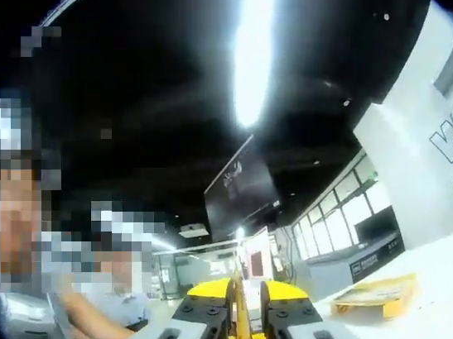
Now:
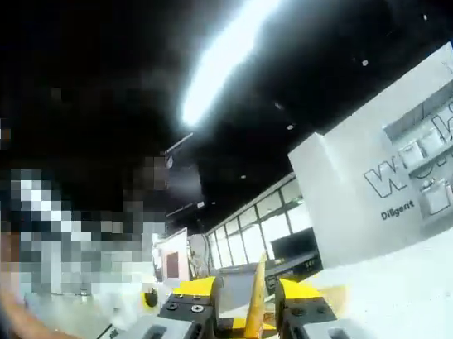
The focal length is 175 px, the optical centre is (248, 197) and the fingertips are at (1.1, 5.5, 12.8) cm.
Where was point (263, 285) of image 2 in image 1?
[348, 273]
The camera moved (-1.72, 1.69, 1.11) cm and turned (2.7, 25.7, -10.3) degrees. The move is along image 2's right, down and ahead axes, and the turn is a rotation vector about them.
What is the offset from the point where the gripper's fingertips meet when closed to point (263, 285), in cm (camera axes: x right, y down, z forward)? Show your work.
In image 1: (348, 273)
Lens distortion: too large to triangulate
Depth: about 11.0 cm
Right of the camera: about 1.0 cm
Down from the camera: about 6.1 cm
From the fingertips = (right, down, depth) - fingertips = (1.0, 6.1, 11.0) - (1.1, 5.5, 12.8) = (-0.1, 0.6, -1.8) cm
If I closed now, would that point be between the fingertips? yes
